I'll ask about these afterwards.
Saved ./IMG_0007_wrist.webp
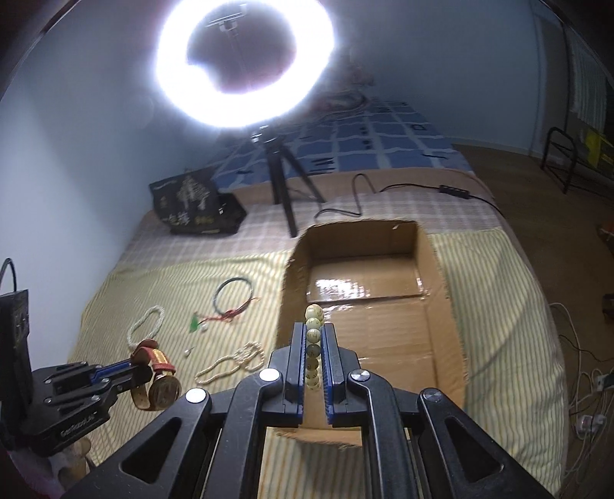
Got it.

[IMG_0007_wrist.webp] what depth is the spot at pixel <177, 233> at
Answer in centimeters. 53.3 cm
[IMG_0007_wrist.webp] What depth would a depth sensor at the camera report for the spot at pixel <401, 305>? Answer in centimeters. 28.4 cm
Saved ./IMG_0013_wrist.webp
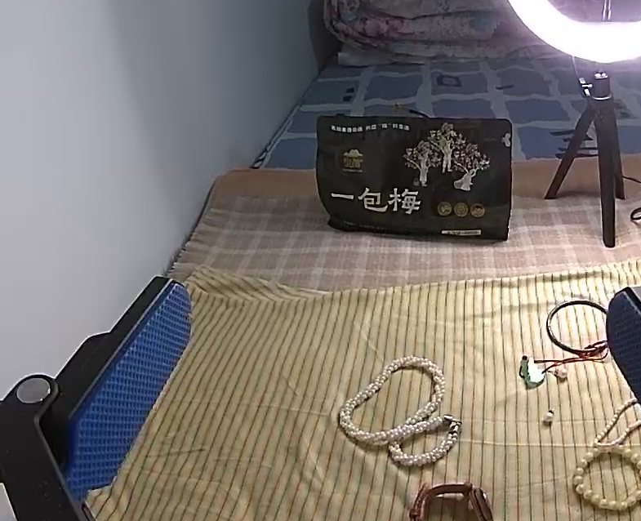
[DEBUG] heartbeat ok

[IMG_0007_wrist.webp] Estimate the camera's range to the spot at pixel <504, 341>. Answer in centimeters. 21.1 cm
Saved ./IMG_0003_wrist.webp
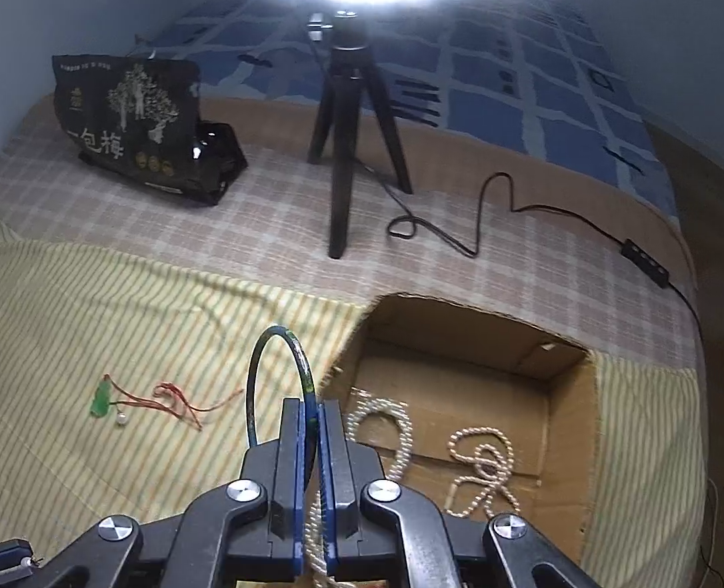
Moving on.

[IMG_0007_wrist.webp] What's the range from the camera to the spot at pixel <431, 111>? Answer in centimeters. 118.8 cm
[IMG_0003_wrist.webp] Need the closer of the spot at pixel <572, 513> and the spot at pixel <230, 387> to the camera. the spot at pixel <572, 513>
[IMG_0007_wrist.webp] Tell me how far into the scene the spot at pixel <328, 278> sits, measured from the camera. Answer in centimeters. 33.6 cm
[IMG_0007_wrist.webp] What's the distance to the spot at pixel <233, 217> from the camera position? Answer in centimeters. 46.9 cm
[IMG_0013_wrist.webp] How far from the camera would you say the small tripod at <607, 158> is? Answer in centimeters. 51.4 cm
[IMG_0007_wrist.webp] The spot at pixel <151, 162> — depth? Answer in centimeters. 64.5 cm
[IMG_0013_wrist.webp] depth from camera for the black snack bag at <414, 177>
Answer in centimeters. 58.0 cm
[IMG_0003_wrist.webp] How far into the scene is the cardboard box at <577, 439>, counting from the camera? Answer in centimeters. 24.2 cm
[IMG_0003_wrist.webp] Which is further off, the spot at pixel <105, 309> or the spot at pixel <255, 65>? the spot at pixel <255, 65>
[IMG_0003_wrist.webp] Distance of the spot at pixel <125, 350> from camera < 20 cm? nope
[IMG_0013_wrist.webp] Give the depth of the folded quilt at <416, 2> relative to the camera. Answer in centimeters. 112.6 cm
